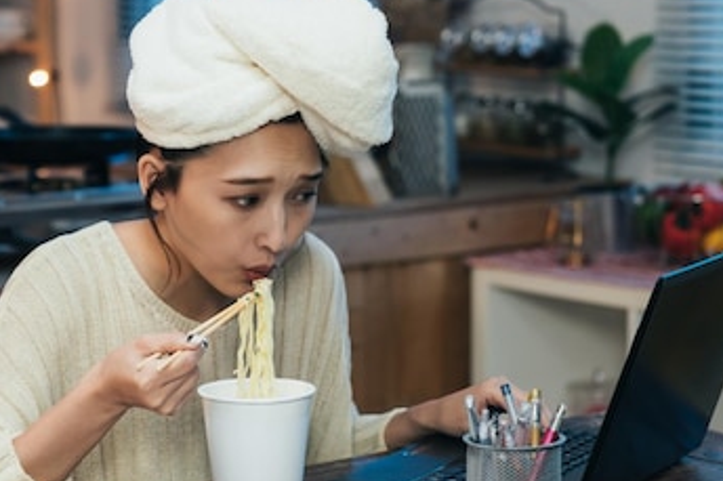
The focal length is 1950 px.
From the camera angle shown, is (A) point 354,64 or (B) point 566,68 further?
(B) point 566,68

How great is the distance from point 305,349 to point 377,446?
16 centimetres

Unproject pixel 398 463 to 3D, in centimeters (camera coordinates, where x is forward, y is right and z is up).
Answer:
(220, 4, -25)

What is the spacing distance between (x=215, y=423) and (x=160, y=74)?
1.28 feet

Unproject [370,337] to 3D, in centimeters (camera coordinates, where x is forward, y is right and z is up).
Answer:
(403, 2, -20)

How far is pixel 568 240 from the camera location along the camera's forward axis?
3.99 metres

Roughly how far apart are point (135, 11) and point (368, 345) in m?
2.00

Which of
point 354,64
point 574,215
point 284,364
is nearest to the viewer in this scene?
point 354,64

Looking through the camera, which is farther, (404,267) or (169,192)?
(404,267)

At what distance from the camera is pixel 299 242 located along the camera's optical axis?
2.40 metres

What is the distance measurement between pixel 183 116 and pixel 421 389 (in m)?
2.08

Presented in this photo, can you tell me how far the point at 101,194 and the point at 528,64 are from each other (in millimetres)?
1106

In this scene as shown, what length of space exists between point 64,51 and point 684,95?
2292mm

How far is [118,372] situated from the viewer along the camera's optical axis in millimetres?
1978

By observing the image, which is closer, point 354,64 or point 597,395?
point 354,64

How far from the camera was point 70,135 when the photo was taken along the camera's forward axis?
3.87 m

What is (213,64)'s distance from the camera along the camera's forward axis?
2095mm

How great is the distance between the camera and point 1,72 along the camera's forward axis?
605 centimetres

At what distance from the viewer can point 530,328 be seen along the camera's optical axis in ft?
13.3

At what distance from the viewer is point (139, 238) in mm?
2352

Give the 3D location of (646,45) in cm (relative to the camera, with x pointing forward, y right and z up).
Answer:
(415, 60, 41)

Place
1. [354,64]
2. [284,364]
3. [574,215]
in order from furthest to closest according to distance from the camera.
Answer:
[574,215]
[284,364]
[354,64]

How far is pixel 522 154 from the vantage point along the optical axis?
4444mm
